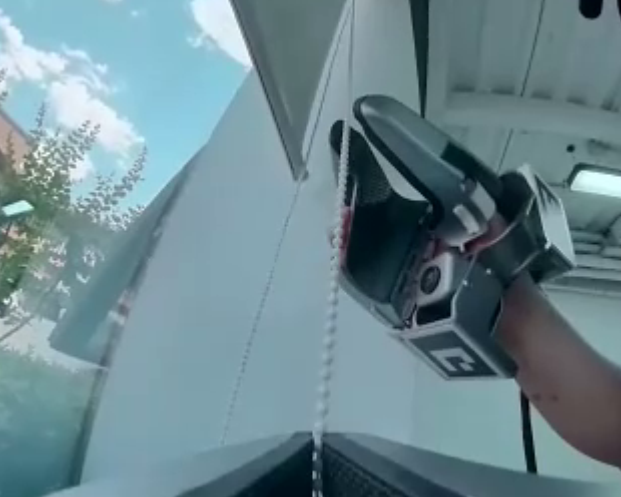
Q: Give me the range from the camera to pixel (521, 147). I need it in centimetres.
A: 173.7cm
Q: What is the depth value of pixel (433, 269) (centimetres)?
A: 18.4cm
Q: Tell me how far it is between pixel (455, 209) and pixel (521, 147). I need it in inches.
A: 83.6in
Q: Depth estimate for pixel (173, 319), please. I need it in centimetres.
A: 33.2cm
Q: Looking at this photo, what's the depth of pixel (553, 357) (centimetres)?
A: 17.3cm
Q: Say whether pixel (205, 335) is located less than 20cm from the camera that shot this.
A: No
